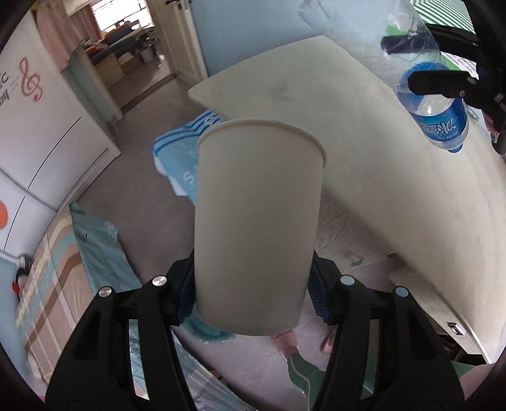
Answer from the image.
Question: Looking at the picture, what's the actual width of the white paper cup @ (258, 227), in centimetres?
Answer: 5.6 cm

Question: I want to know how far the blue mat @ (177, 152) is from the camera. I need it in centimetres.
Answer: 66.7 cm

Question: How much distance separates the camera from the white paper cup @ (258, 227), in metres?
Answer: 0.073 m

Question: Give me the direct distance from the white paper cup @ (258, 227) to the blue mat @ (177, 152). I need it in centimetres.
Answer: 68.3 cm

